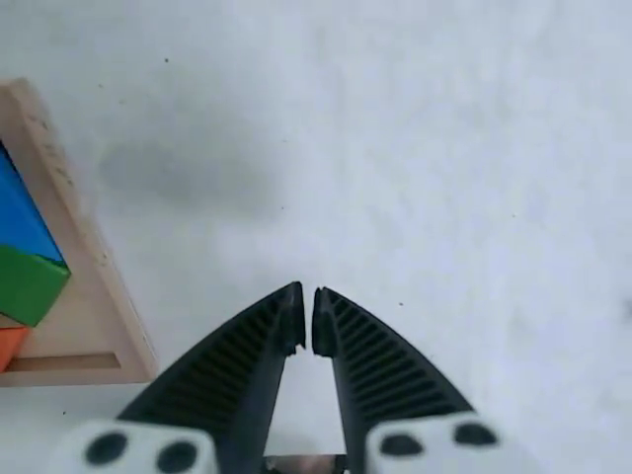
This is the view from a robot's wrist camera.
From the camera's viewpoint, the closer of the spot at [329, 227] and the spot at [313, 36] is the spot at [313, 36].
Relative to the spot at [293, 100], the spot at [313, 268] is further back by 3.2 centimetres.
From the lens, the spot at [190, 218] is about 14.6 centimetres away.
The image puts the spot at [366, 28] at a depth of 11.2 centimetres.
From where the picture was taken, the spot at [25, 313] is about 15.8 centimetres away.
